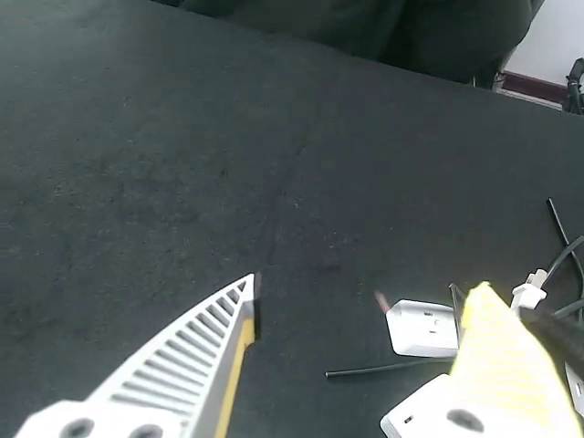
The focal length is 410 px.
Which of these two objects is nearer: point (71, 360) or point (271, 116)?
point (71, 360)

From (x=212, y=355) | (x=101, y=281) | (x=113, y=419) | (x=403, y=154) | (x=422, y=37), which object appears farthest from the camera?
(x=422, y=37)

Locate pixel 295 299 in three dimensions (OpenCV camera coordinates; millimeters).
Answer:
(9, 57, 274)

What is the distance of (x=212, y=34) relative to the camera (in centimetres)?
41.7

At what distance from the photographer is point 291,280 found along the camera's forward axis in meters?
0.281

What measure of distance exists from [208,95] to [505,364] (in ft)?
1.095

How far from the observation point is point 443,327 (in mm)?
255

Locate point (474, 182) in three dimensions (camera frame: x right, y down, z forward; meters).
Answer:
(0.158, -0.025, 0.342)

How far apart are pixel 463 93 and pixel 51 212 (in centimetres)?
37.2

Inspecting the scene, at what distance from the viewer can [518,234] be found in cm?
31.8

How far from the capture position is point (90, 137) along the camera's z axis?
0.332 m

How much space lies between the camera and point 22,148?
32.1cm

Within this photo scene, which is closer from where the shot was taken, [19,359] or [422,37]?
[19,359]

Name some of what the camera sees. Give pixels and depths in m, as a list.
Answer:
- white slotted block (422,327): 0.253 m

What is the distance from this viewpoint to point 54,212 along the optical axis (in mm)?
294

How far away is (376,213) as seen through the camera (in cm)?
31.7

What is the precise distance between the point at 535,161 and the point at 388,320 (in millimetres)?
210

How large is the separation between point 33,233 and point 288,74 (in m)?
0.254
